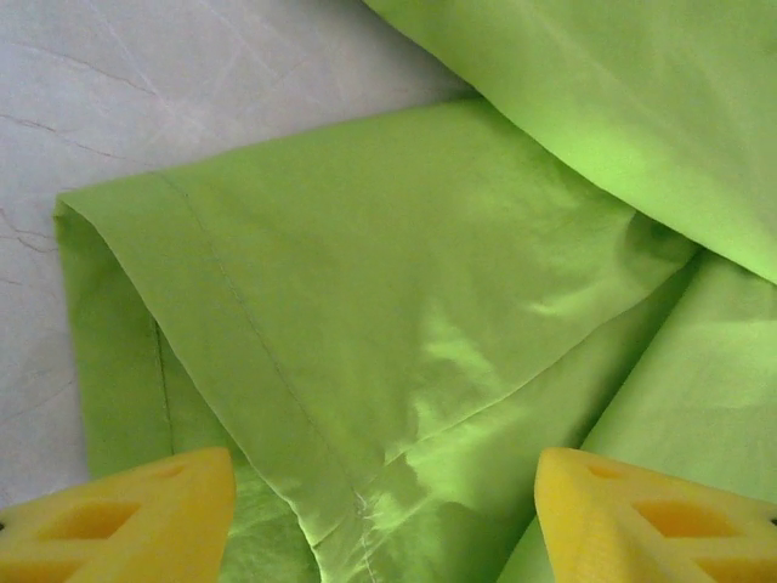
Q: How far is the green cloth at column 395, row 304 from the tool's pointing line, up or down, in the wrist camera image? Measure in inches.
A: Up: 0.4 inches
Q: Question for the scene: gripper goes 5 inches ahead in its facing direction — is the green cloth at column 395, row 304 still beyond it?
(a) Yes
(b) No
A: b
